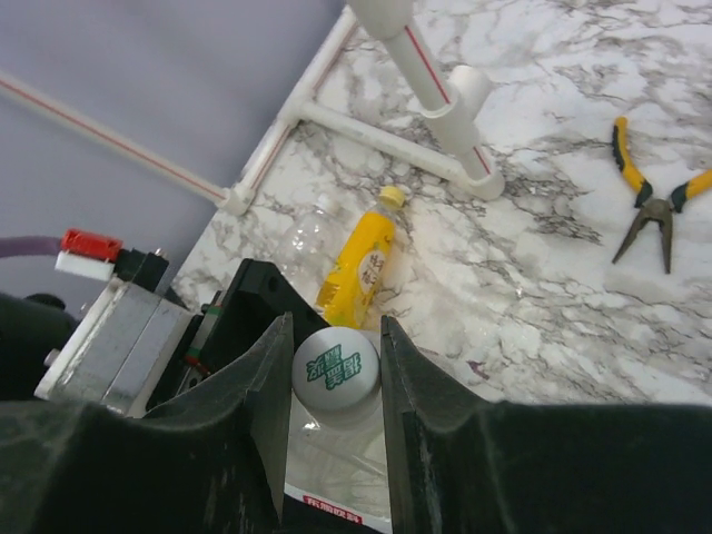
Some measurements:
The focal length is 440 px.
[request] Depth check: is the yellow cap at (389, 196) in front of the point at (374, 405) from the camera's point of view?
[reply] no
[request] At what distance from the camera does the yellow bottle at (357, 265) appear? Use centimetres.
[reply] approx. 48.3 centimetres
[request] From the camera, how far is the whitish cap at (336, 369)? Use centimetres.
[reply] approx. 13.2 centimetres
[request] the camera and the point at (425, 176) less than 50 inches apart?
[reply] yes
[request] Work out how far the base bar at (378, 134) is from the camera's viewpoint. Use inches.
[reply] approx. 22.7 inches
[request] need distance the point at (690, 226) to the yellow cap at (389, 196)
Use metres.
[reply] approx. 0.299 metres
